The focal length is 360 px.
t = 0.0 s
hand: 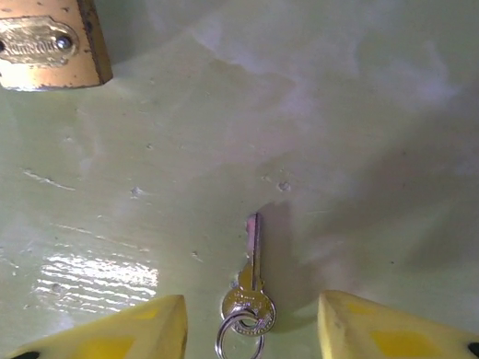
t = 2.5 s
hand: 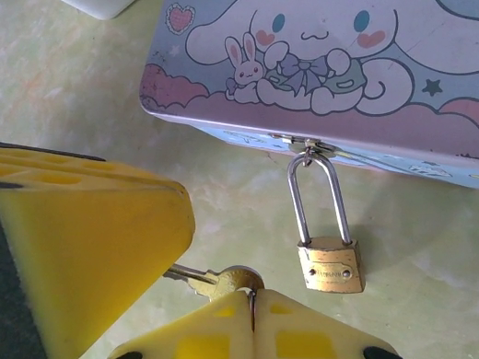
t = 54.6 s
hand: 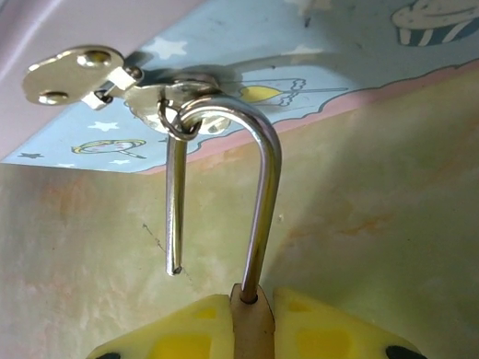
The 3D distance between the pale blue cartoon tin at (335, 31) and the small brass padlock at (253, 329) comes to 0.066 metres.
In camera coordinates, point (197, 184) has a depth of 0.134 metres.
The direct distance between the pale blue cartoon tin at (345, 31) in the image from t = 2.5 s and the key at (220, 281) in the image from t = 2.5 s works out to 0.101 metres.
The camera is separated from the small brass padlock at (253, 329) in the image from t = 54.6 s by 0.084 metres.
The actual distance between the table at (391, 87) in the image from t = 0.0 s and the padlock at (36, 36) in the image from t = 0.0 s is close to 0.091 metres.
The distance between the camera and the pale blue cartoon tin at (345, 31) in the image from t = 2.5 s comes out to 0.132 metres.
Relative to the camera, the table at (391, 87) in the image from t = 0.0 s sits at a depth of 0.095 metres.
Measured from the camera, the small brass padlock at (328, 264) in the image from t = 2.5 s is 0.177 metres away.
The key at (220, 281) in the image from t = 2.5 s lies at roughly 0.097 metres from the camera.
